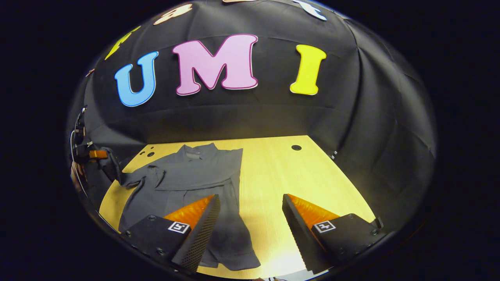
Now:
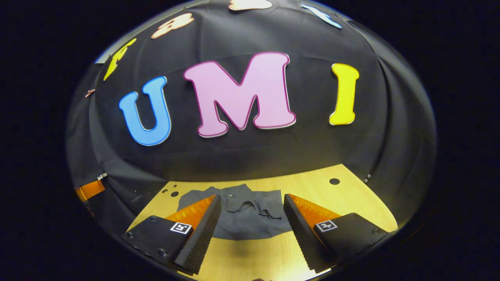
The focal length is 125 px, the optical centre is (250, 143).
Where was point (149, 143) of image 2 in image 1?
[134, 104]
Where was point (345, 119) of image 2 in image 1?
[306, 90]
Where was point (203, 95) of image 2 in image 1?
[184, 63]
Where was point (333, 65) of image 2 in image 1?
[298, 45]
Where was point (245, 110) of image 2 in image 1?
[215, 74]
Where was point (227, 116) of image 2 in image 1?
[200, 78]
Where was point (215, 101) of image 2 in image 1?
[192, 68]
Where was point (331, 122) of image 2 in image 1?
[292, 90]
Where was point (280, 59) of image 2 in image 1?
[250, 39]
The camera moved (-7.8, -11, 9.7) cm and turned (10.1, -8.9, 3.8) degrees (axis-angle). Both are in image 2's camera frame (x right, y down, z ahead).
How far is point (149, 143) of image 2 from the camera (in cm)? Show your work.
In image 1: (134, 104)
Lens distortion: too large to triangulate
Depth: about 49.2 cm
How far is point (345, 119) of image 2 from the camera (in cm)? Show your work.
In image 1: (306, 90)
Lens distortion: too large to triangulate
Depth: about 46.8 cm
